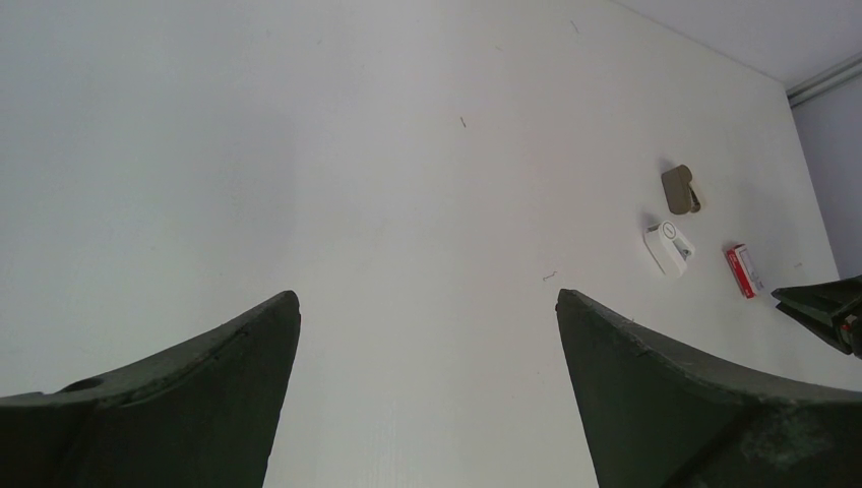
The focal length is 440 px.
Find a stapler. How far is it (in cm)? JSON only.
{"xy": [669, 247], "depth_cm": 52.0}
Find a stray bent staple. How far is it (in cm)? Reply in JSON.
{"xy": [550, 276], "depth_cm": 46.2}
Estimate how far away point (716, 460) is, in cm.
6.7
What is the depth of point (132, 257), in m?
0.309
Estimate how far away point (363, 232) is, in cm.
38.8
